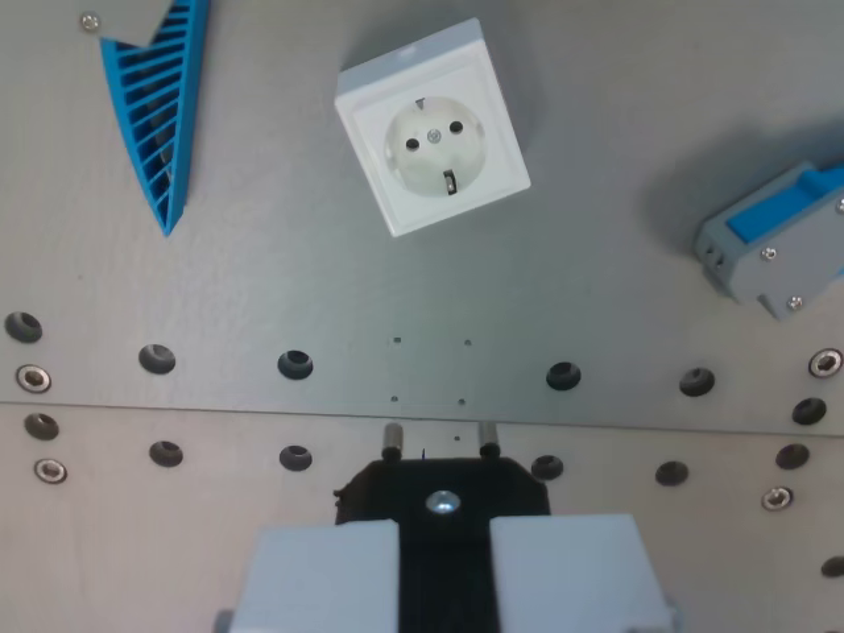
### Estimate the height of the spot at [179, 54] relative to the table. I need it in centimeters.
Approximately 3.2 cm.

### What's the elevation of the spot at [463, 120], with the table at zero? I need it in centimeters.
Approximately 3.5 cm.

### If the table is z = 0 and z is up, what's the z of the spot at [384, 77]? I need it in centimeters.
Approximately 4.6 cm.

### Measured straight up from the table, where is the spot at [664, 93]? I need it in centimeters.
Approximately 0.0 cm.

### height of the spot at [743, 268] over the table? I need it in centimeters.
Approximately 4.2 cm.

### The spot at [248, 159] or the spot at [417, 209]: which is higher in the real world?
The spot at [417, 209].

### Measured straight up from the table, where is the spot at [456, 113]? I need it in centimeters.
Approximately 3.7 cm.

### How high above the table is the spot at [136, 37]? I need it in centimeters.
Approximately 4.3 cm.

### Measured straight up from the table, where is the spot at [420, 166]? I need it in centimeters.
Approximately 3.5 cm.

